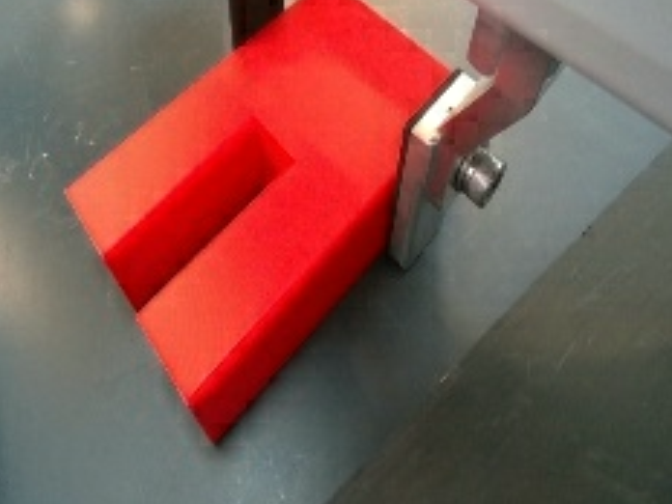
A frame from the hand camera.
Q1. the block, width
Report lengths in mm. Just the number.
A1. 69

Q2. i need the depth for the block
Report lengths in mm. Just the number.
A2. 142

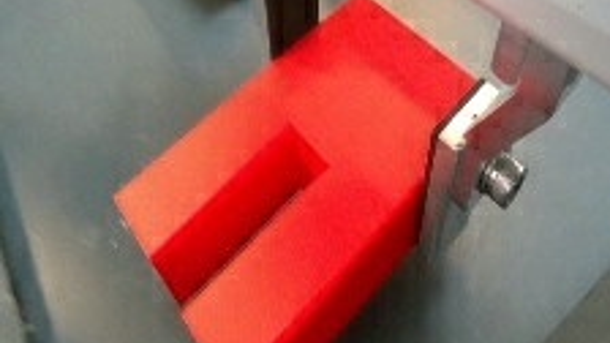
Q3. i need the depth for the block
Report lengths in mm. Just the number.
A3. 118

